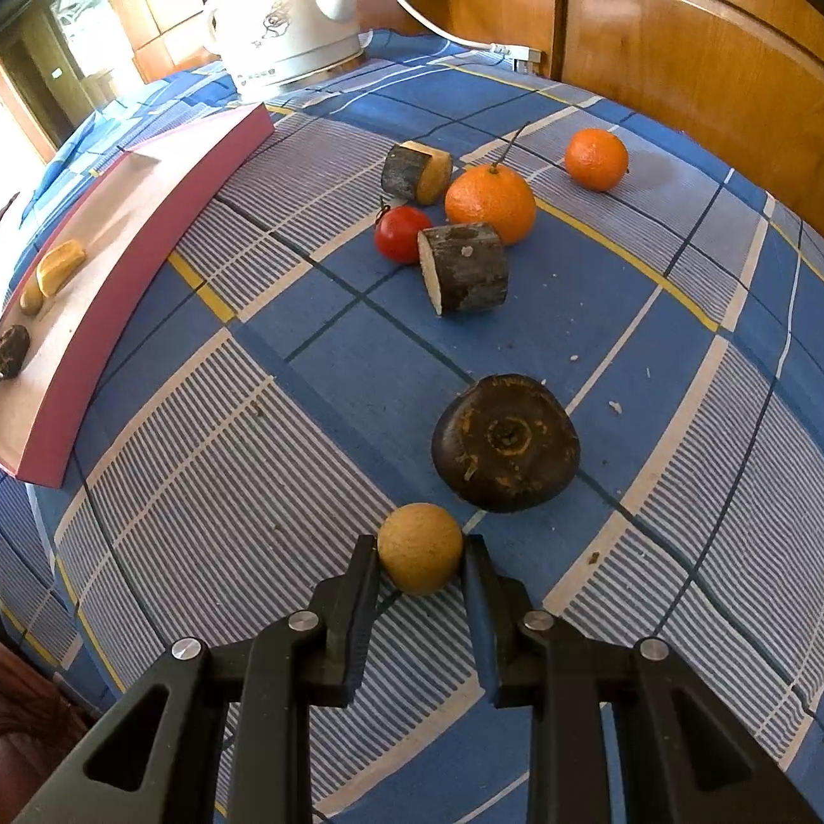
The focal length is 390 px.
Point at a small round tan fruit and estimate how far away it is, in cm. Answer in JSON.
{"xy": [419, 549], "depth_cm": 10.4}
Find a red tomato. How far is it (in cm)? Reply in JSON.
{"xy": [402, 233], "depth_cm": 14.2}
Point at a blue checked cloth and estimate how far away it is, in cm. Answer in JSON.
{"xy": [713, 444], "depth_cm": 12.4}
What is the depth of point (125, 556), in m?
0.12
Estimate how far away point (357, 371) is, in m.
0.14
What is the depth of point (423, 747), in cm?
9.9
